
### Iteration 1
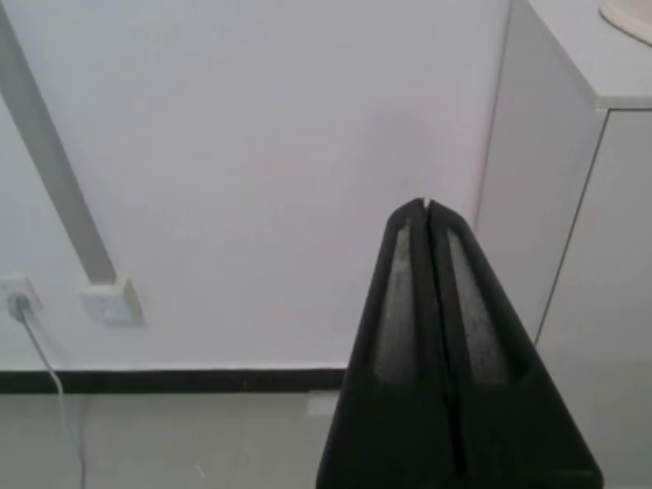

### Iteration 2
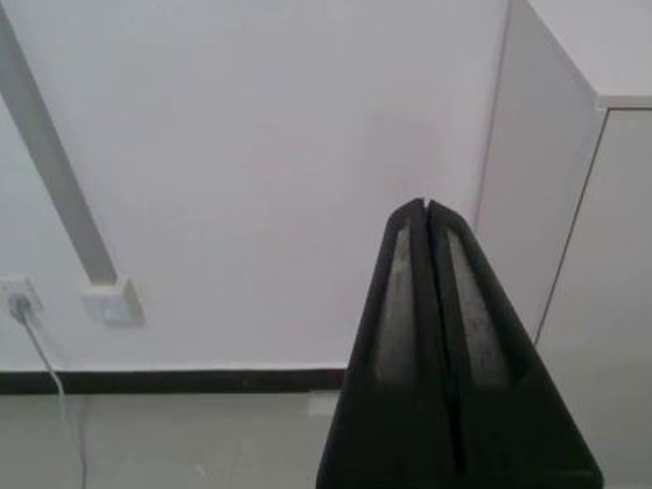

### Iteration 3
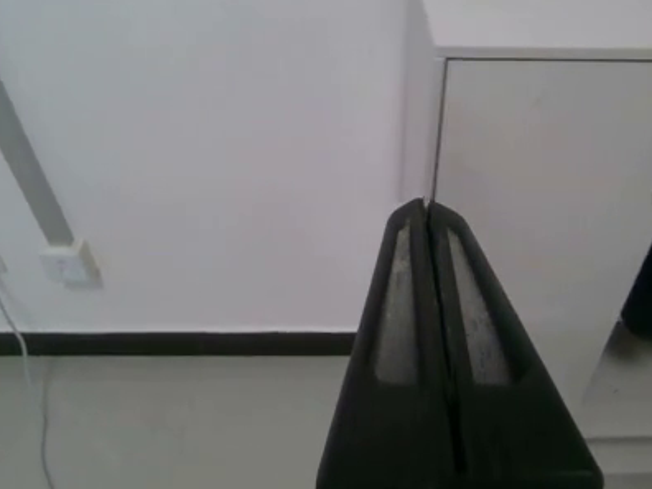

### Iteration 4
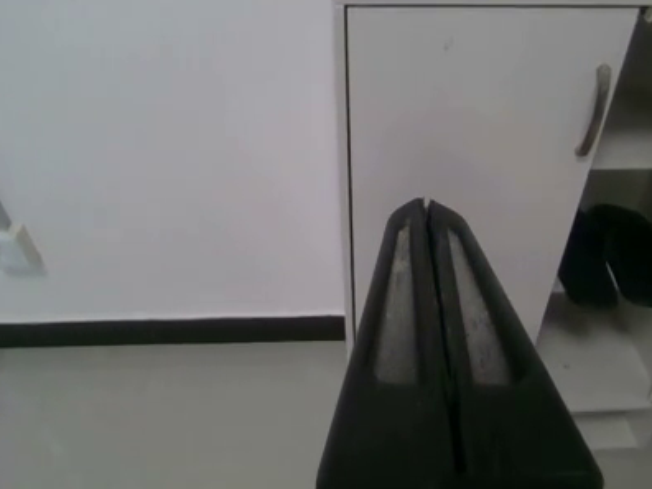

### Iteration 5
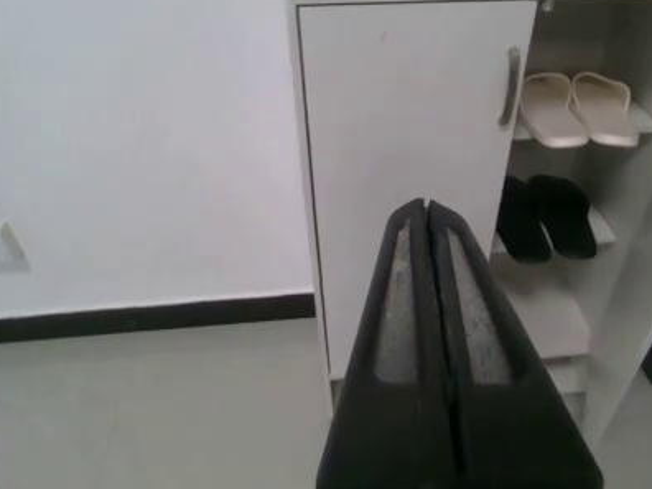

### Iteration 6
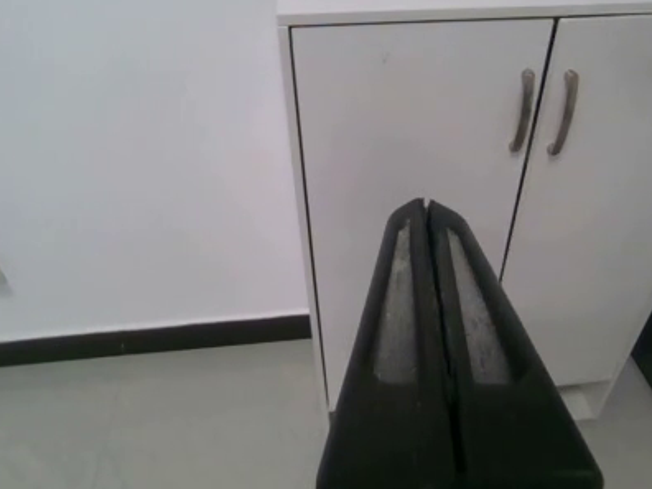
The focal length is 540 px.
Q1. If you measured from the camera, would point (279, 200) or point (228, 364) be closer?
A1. point (279, 200)

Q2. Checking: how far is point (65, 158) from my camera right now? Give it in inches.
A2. 35.8

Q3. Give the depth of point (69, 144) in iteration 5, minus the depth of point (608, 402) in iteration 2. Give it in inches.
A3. 13.8

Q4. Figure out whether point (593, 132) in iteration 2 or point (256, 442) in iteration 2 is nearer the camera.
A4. point (593, 132) in iteration 2

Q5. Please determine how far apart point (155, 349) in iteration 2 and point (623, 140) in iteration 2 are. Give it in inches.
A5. 36.3

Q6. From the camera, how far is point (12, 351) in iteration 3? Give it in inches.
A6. 49.1

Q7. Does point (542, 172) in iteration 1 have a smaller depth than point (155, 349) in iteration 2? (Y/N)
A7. Y

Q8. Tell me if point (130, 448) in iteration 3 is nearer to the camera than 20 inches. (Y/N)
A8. N

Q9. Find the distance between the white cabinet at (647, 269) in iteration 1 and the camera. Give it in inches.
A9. 18.2

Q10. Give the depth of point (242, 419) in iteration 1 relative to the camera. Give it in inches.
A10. 43.2

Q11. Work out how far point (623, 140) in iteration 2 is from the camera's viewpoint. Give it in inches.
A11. 14.8

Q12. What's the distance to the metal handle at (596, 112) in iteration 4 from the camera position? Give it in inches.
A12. 19.4

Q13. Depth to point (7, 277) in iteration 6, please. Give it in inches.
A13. 42.2

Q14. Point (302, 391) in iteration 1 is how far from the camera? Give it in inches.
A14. 44.2

